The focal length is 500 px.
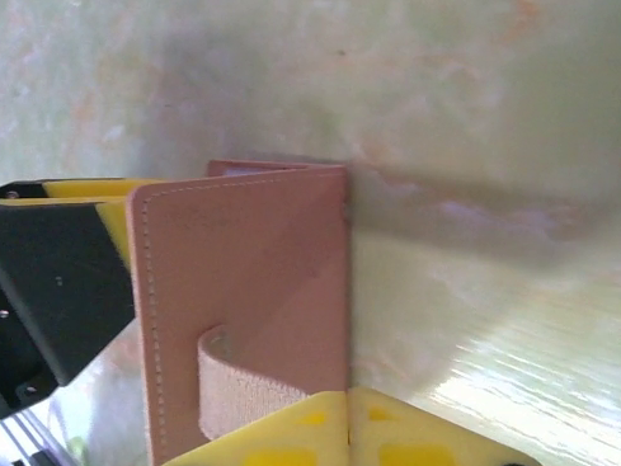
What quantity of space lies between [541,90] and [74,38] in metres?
0.31

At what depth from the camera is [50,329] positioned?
0.15 metres

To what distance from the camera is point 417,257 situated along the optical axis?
16.3 cm

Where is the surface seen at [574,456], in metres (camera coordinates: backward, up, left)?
(-0.133, -0.062, -0.073)

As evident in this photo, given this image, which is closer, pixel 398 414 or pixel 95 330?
pixel 398 414

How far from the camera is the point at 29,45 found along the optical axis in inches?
15.43

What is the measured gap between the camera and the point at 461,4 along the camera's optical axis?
0.14 m

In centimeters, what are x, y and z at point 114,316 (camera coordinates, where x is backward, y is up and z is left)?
(-15.9, -2.6, 6.1)

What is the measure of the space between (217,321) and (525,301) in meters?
0.09

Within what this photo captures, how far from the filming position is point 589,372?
128 millimetres

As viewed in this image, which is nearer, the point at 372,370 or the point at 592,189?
the point at 592,189

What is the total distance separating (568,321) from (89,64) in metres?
0.32

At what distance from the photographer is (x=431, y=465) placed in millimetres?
72

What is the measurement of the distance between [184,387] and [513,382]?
9.4 centimetres

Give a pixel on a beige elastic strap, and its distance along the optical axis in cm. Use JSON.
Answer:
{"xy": [245, 390], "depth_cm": 11.9}

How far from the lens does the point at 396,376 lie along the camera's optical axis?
174 mm

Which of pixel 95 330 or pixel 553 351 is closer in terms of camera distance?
pixel 553 351

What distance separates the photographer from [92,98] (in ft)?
1.06
